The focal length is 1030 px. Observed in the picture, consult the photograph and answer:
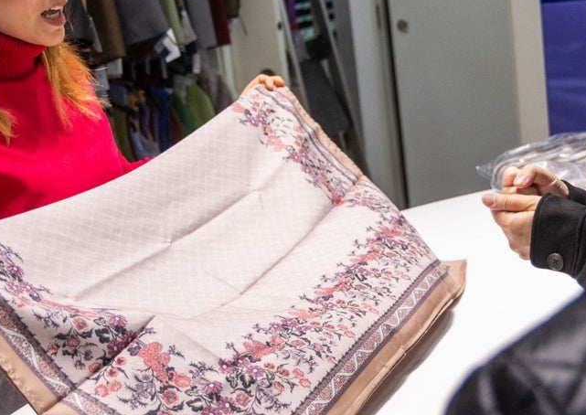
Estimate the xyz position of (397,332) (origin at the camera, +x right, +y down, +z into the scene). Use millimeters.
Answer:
(157, 188, 1543)

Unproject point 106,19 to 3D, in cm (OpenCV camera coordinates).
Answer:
(-62, -63, 343)

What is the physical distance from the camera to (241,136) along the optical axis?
6.24 feet

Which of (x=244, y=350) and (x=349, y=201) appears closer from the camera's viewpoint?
(x=244, y=350)

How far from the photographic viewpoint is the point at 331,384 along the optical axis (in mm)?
1399

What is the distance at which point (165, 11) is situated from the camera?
12.4 ft

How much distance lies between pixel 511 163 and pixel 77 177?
2.99 feet

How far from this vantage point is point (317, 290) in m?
1.58

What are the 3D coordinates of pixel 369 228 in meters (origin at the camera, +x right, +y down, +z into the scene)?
(0.13, 0.04, 1.78)

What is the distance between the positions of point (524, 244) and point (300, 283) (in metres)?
0.35

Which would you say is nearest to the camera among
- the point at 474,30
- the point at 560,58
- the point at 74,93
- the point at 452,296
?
the point at 452,296

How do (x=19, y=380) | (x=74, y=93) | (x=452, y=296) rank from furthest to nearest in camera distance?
(x=74, y=93) > (x=452, y=296) > (x=19, y=380)

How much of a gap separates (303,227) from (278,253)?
0.30 feet

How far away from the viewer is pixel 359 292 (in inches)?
62.9

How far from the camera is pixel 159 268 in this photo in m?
1.58

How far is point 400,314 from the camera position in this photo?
1.57 m

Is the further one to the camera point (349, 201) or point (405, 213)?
point (405, 213)

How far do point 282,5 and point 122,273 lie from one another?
329 cm

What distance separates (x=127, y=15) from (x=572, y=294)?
225 centimetres

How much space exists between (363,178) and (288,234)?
280mm

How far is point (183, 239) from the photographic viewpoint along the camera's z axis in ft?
5.46

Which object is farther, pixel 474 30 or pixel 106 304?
pixel 474 30

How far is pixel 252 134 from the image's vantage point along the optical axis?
1921mm
